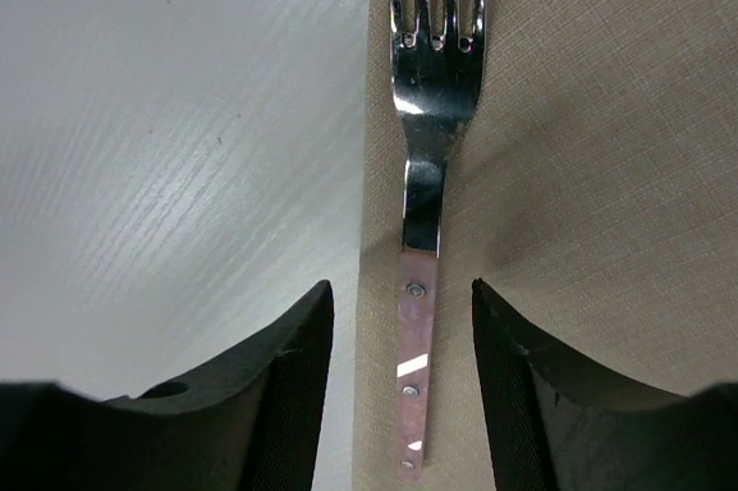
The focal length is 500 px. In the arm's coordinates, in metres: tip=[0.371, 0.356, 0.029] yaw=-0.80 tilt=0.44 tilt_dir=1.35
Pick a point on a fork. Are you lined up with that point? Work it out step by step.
Fork: at (429, 110)
Going straight down, the gripper lands at: (406, 256)
Error right in the picture: about 0.006 m
Error up in the picture: about 0.046 m
Picture right, in the arm's axes = (cos(yaw), sin(yaw)) = (cos(-0.80), sin(-0.80)) = (0.697, -0.717)
Picture up, in the arm's axes = (-sin(yaw), cos(yaw)) = (0.717, 0.697)
Move = error right * picture right + error up * picture up = 0.006 * (0.697, -0.717) + 0.046 * (0.717, 0.697) = (0.037, 0.028) m
Target = tip + move = (0.371, 0.356) + (0.037, 0.028) = (0.408, 0.384) m
Length of the move = sqrt(0.037^2 + 0.028^2) = 0.046 m
Lined up (within 0.02 m)? 0.046 >= 0.02, so no
